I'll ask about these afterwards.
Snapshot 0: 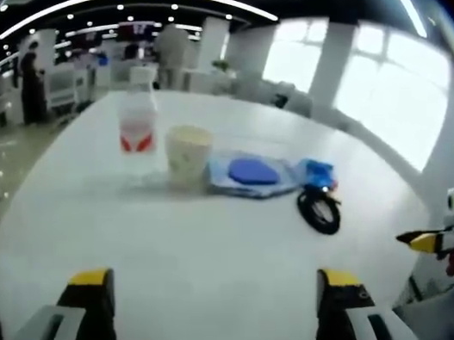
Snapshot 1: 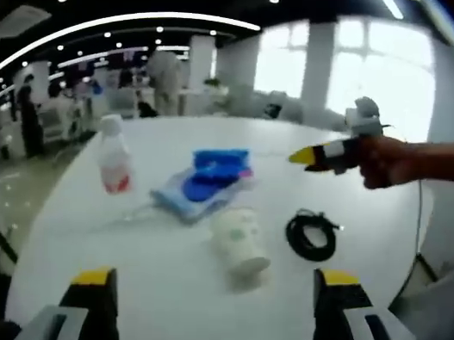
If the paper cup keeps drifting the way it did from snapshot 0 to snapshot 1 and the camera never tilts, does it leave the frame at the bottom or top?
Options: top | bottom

bottom

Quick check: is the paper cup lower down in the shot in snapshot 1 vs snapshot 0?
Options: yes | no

yes

